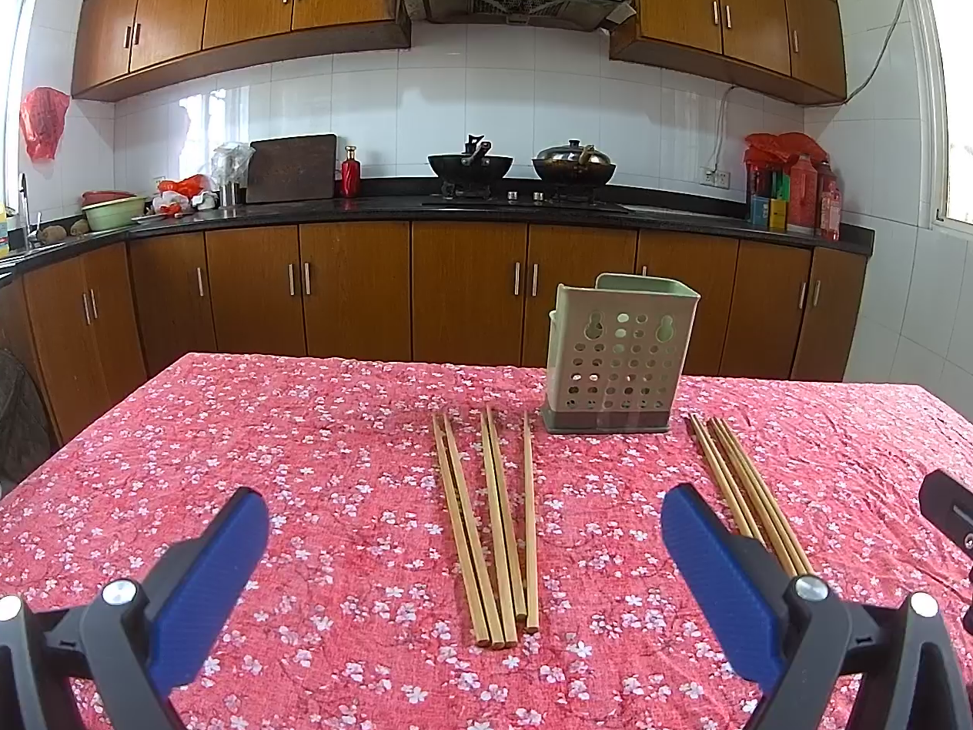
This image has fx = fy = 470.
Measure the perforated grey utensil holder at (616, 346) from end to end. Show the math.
Real size ≈ 15.9 cm
Edge pixels: (614, 432), (627, 274)
Apparent size = √((627 - 614)² + (432 - 274)²) = 159 px
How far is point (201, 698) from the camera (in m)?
0.170
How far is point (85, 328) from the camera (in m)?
1.277
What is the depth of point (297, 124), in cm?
189.1
